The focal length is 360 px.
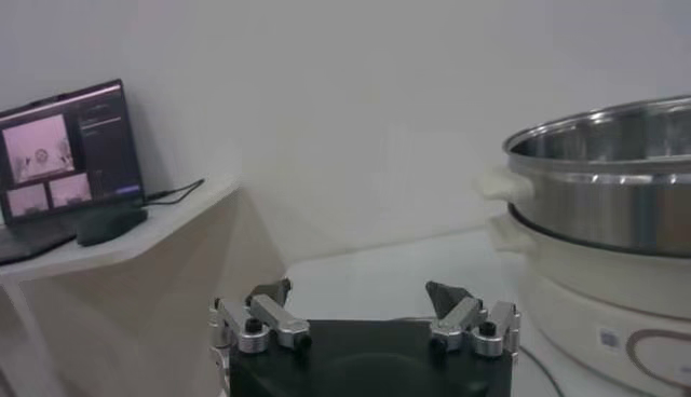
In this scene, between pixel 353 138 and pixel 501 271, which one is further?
pixel 353 138

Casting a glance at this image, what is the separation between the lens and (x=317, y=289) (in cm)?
64.9

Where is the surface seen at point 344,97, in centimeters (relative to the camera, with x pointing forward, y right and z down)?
(68.6, -0.4, -19.7)

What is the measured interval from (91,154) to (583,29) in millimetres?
968

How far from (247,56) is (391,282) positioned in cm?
50.5

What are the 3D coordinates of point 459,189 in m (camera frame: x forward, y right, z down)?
(0.700, 0.221, -0.021)

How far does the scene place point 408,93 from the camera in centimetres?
66.7

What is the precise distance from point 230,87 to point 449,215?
509mm

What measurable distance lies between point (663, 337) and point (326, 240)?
22.33 inches

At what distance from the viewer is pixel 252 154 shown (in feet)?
2.432

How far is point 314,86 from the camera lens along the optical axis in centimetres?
68.8

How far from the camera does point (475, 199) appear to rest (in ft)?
2.296

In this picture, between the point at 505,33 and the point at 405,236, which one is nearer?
the point at 505,33

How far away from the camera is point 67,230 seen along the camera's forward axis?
584mm

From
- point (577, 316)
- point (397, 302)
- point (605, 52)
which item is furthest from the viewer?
point (605, 52)

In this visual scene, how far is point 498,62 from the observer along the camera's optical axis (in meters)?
0.633

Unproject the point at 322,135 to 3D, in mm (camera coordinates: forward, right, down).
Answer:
(711, -50, -129)

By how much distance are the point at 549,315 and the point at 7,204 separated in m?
1.060

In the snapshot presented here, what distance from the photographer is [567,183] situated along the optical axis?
303 mm

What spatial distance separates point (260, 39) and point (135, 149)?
341mm

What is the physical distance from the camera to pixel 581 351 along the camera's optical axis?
34.9 centimetres

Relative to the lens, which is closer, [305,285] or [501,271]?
[501,271]

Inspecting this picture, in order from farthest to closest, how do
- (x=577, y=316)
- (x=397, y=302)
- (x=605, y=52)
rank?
1. (x=605, y=52)
2. (x=397, y=302)
3. (x=577, y=316)
